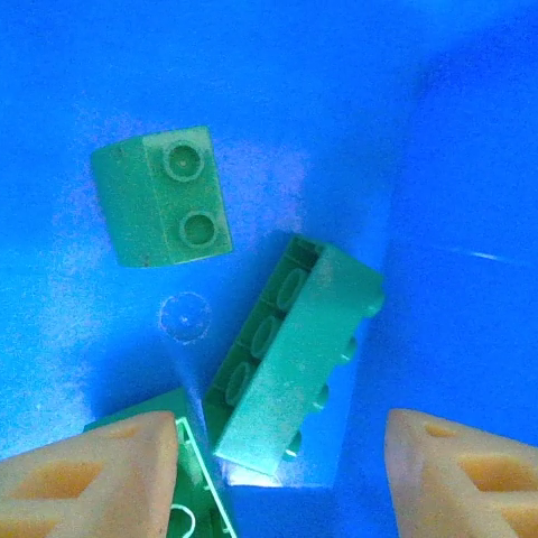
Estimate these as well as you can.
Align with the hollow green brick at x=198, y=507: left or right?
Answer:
left
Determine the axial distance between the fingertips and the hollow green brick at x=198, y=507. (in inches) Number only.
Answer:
0.5
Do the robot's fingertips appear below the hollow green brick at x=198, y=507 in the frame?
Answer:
no
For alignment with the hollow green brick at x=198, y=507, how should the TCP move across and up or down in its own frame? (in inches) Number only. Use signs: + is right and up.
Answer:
(-0.9, -1.6)
